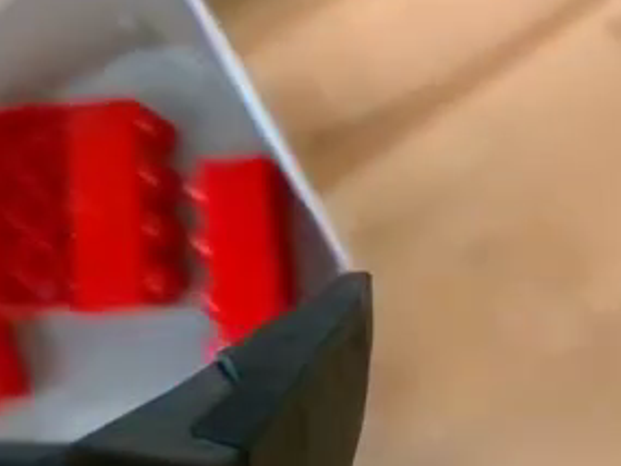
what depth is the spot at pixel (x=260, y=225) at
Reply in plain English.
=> From where the picture was taken, the spot at pixel (x=260, y=225) is about 213mm away.
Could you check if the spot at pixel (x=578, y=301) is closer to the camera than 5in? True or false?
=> False.
